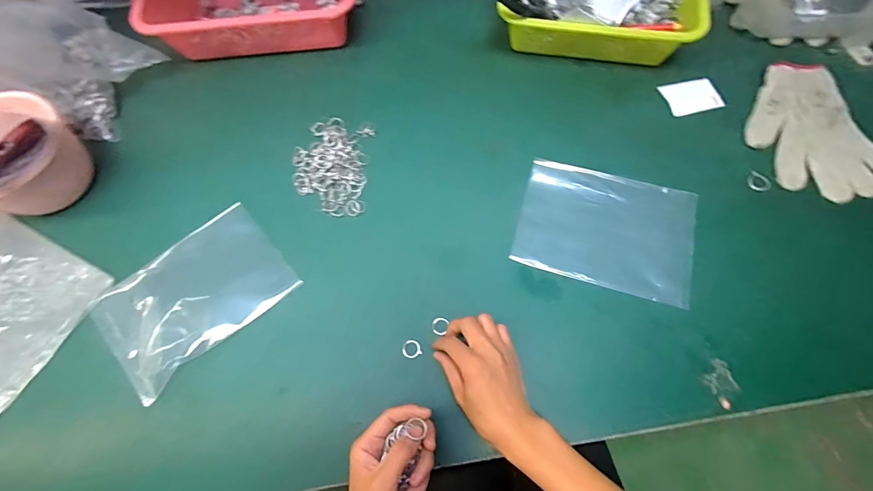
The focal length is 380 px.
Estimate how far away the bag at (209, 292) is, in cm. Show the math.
Opposite edges: (116, 359), (271, 241)
Real size: about 22.3 cm
Size in the image = sqrt((271 - 116)^2 + (359 - 241)^2) = 195 px
Distance from the camera = focal length * real size / size in the image = 380 * 22.3 / 195 = 43.5 cm
